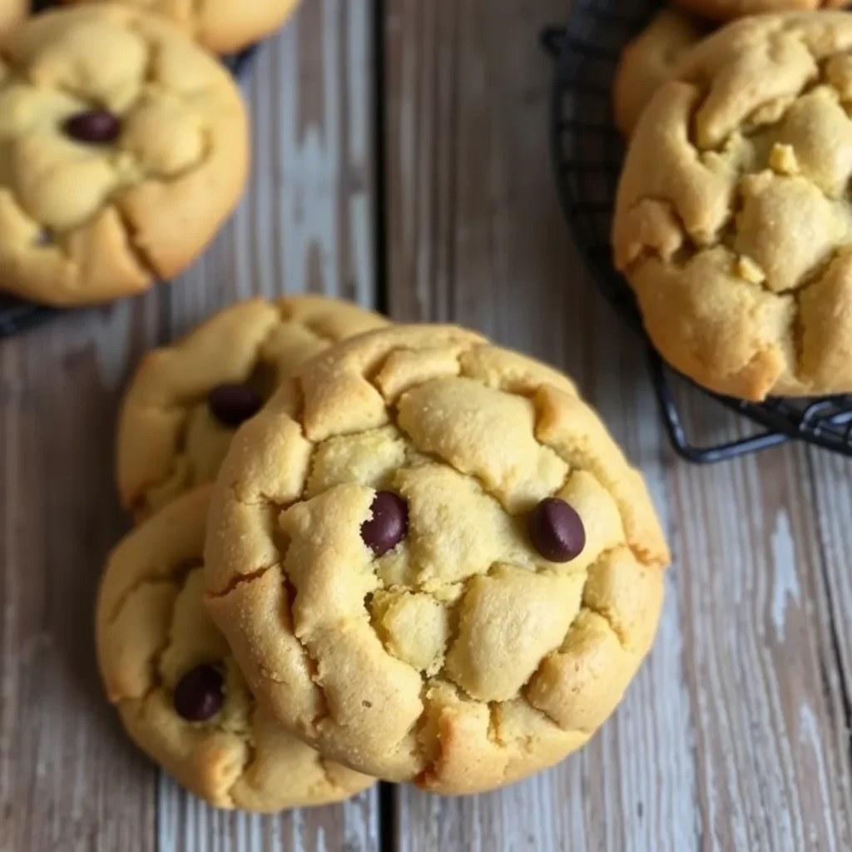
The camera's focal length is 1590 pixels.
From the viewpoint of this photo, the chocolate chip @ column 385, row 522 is 27.1 cm away.
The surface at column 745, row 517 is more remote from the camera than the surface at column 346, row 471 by 5.5 cm.
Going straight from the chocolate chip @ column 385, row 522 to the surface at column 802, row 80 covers 11.6 cm.
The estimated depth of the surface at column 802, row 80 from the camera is 29.9 cm.
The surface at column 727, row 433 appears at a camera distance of 33.7 cm.
